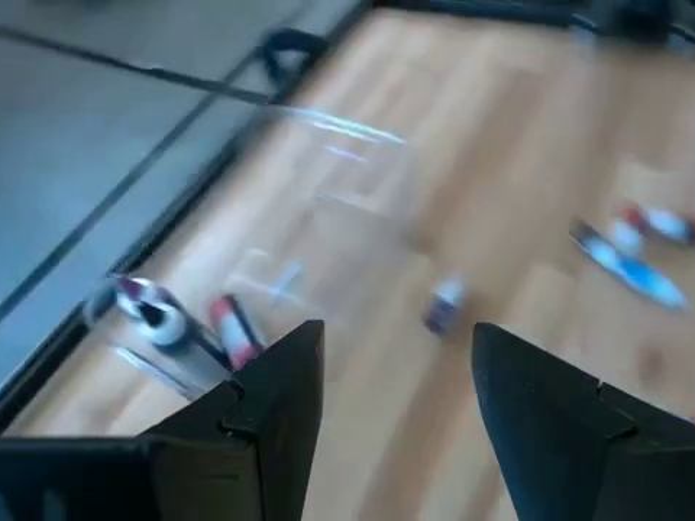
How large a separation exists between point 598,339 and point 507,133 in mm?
248

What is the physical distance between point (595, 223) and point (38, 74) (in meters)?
3.188

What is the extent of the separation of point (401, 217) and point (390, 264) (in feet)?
0.184

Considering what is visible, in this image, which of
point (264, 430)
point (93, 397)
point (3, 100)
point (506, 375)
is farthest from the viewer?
point (3, 100)

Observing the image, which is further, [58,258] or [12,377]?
[58,258]

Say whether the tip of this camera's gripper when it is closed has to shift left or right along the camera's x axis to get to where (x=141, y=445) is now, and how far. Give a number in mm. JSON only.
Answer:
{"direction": "left", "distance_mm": 29}

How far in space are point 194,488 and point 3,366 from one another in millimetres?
1963

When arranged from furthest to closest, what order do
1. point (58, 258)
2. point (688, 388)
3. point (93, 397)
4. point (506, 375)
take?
point (58, 258) → point (93, 397) → point (688, 388) → point (506, 375)

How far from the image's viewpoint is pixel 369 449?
357 millimetres

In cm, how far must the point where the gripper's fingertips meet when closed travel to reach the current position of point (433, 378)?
28.4

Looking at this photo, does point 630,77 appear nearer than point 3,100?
Yes

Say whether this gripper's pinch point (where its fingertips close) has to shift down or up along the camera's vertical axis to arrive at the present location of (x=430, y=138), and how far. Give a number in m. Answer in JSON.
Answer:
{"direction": "up", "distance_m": 0.158}

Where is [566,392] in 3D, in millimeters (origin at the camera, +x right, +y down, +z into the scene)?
(34, 21, 71)

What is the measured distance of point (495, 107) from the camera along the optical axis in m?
0.534

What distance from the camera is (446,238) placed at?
0.450 meters

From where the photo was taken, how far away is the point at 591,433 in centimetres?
6.1

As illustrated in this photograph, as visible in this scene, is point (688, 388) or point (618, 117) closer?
point (688, 388)

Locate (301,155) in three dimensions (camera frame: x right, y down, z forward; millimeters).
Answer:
(-53, -124, 558)

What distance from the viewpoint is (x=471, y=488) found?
12.88 inches

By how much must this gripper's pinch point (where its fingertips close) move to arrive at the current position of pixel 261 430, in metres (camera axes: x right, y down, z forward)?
(-0.025, 0.001, -0.050)

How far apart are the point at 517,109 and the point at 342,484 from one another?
1.412ft

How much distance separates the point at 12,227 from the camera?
2000mm

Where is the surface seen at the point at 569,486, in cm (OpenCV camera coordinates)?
(3.3, 3.3, 6.7)

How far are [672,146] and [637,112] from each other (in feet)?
0.192

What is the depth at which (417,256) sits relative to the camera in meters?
0.445

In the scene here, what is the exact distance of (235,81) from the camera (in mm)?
2273

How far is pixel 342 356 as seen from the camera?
406 millimetres
